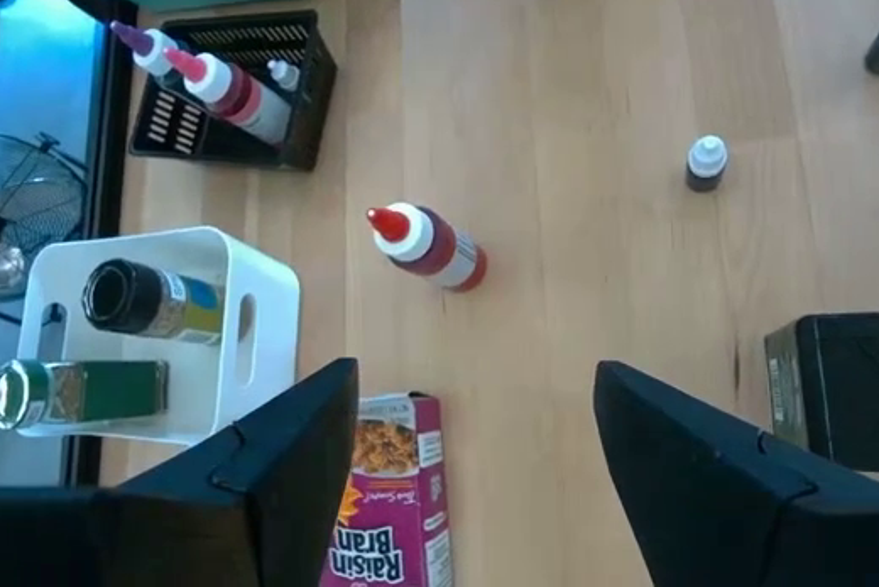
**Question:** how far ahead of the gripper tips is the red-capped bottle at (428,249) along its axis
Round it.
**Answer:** 0.17 metres

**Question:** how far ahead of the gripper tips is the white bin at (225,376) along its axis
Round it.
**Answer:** 0.19 metres

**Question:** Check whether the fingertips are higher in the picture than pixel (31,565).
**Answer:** yes

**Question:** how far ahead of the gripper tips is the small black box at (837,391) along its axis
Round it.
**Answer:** 0.08 metres

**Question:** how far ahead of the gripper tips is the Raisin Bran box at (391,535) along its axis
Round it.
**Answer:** 0.14 metres

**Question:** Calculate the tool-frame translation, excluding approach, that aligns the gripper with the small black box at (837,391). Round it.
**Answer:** right: 0.14 metres and down: 0.05 metres

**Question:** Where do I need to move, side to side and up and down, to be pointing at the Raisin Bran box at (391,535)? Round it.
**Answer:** left: 0.03 metres and down: 0.18 metres

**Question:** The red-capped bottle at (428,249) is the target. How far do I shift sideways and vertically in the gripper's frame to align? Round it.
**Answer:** left: 0.01 metres and down: 0.02 metres

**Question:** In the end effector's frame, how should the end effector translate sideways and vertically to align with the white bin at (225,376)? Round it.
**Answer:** left: 0.13 metres and down: 0.11 metres

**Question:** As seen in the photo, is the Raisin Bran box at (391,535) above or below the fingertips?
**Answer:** below

